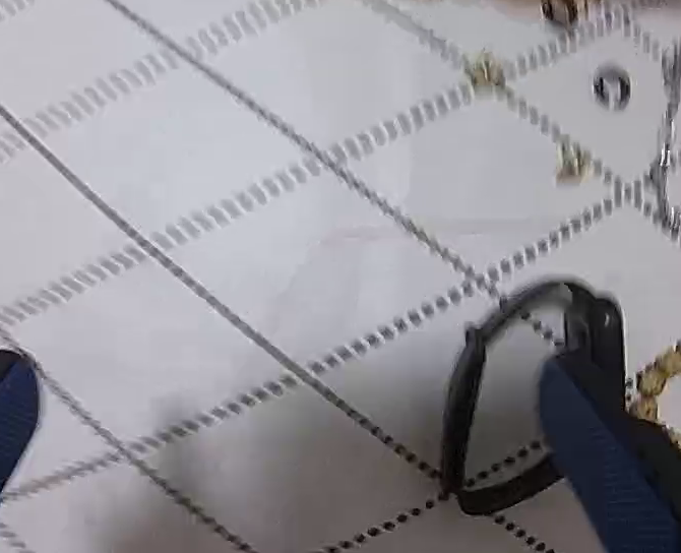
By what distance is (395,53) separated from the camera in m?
0.200

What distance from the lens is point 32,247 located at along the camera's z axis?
0.190 meters

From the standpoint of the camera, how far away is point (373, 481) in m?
0.190

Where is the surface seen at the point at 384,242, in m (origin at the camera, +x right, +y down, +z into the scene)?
(0.014, -0.011, 0.195)

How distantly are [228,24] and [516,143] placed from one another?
0.350 feet

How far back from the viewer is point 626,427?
0.090 m

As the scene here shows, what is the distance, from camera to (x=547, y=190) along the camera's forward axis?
0.652 ft

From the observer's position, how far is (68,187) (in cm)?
19.2

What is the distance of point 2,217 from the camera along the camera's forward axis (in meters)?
0.190

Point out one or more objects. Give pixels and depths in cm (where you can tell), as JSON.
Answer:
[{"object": "white diamond-patterned table", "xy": [177, 195], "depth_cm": 19.3}, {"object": "black band", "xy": [494, 398]}]

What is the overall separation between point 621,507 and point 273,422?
0.123m

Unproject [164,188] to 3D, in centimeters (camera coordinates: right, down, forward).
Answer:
(-5.7, -2.8, 19.3)

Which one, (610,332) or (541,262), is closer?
(610,332)

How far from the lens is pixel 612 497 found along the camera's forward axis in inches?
3.46

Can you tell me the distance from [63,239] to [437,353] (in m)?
0.126

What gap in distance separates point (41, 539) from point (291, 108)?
0.171m
